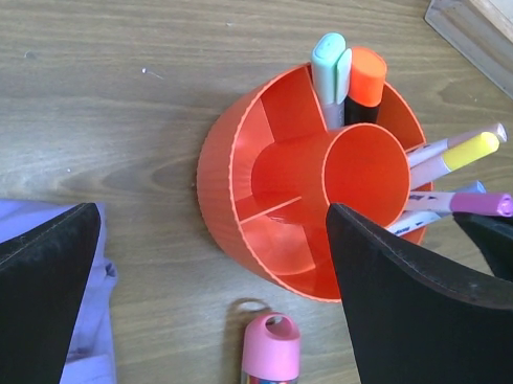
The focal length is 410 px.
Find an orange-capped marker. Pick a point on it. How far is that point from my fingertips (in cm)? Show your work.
Where the fingertips would meet: pixel (211, 213), depth ≈ 14.9 cm
Orange-capped marker: pixel (369, 67), depth ≈ 23.5 cm
Ahead = object depth - fingertip depth = 23.5 - 14.9 = 8.6 cm
Right of the fingertips ≈ 8.7 cm
Down from the fingertips ≈ -7.3 cm
Straight-line distance = sqrt(ahead^2 + right^2 + down^2) = sqrt(8.6^2 + 8.7^2 + (-7.3)^2) = 14.2 cm
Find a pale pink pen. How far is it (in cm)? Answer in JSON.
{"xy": [433, 149], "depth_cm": 25.8}
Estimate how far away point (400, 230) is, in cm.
25.0
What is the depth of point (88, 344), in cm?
26.8
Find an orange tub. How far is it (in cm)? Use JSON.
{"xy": [273, 170], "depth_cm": 27.6}
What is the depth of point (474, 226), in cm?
22.7
